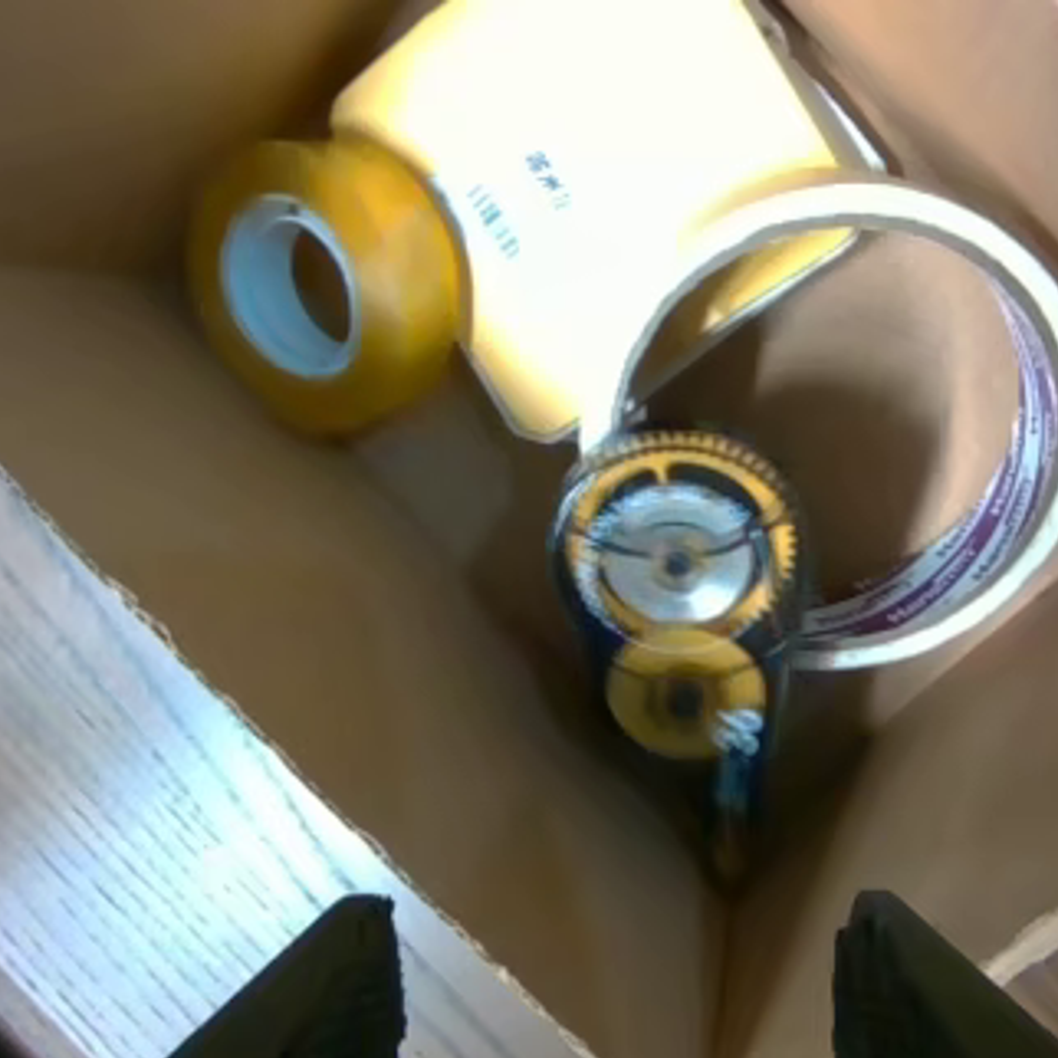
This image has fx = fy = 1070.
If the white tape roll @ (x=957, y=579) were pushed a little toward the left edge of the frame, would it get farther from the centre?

no

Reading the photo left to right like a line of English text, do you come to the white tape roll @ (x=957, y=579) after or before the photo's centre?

after

